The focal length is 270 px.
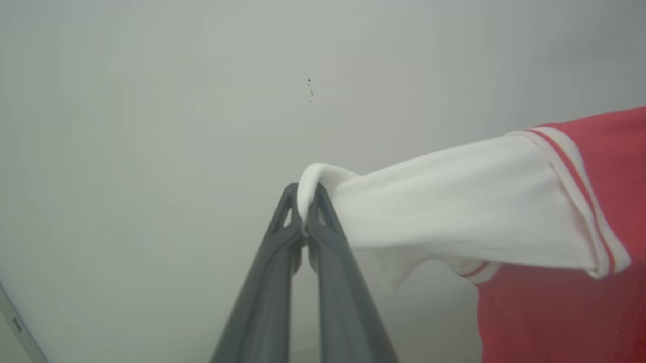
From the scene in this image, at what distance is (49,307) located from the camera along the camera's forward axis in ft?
2.052

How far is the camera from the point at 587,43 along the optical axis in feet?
2.137

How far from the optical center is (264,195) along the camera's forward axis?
0.630m

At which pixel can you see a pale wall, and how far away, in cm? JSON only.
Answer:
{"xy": [154, 92], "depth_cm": 55.5}

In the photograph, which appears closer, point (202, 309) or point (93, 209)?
point (93, 209)

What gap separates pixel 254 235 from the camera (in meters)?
0.646

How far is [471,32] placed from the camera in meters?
0.611

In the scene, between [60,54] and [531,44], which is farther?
[531,44]

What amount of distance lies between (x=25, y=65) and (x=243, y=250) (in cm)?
61.3

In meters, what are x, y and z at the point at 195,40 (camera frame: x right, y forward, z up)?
(-0.266, 0.543, 0.294)

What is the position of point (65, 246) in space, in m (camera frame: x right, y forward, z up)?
(-0.599, 0.599, -0.153)

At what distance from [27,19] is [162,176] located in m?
0.415

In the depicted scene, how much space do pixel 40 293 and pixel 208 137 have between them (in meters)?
0.573

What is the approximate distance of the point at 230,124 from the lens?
589mm

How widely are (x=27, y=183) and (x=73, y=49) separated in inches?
12.47

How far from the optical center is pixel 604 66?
2.204ft

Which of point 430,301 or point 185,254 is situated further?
point 430,301

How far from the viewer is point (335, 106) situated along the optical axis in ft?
1.997
